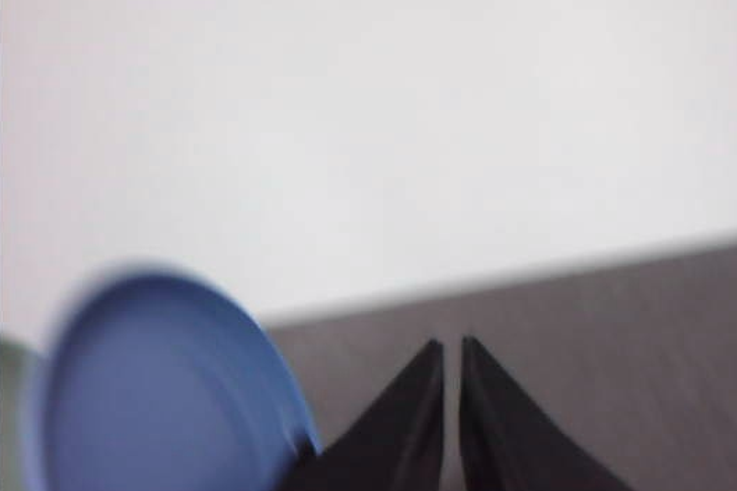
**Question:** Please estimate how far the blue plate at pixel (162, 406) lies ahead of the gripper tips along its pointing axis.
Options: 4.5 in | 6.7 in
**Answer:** 6.7 in

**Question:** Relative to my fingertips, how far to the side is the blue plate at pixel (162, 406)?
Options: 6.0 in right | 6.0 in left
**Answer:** 6.0 in left

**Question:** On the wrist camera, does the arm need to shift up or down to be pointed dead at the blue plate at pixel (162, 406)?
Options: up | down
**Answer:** down

